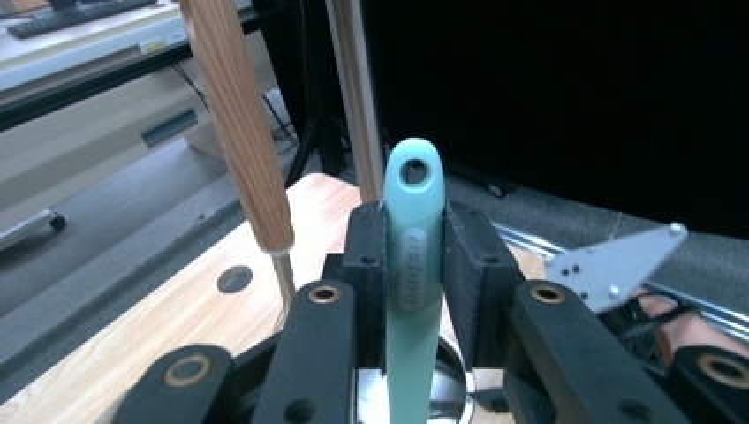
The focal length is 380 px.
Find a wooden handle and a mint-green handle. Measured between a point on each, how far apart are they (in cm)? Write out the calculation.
Wooden handle: pixel (211, 18), depth ≈ 11.5 cm
Mint-green handle: pixel (414, 200), depth ≈ 9.7 cm
Gap in the image plane ≈ 8.2 cm
Depth gap = 11.5 − 9.7 = 1.8 cm
Distance = √(gap in the image plane² + depth gap²) = √(8.2² + 1.8²) = 8.4 cm
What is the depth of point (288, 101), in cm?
143.3
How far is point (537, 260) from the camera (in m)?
0.497
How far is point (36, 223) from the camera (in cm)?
151.6
